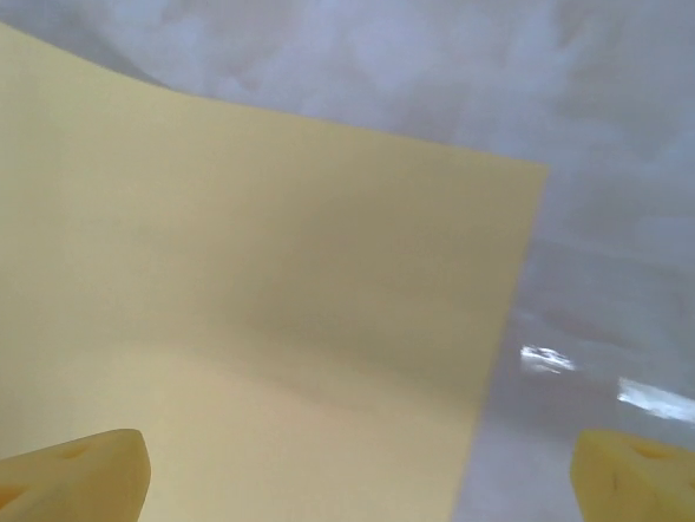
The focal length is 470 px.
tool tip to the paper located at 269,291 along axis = 5 cm.
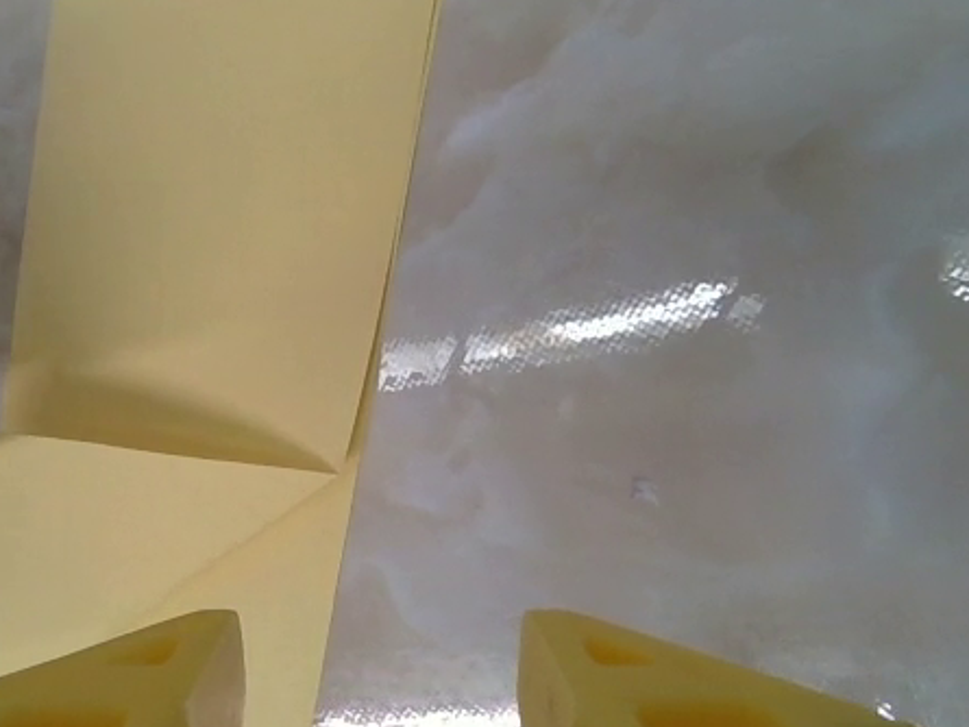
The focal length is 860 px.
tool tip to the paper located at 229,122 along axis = 11 cm.
